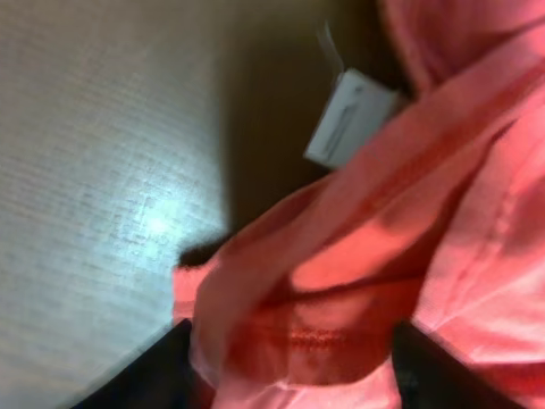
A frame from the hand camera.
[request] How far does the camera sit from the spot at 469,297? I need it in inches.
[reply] The camera is 4.4 inches from the spot at 469,297.
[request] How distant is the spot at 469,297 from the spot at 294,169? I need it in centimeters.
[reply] Somewhere around 7.1 centimeters.
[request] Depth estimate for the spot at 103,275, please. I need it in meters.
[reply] Around 0.142 meters.
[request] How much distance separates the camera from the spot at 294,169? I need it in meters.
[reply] The spot at 294,169 sits about 0.133 meters away.
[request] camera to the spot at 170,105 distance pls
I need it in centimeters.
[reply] Close to 12.4 centimeters.
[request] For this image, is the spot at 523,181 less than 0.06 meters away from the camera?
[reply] No.
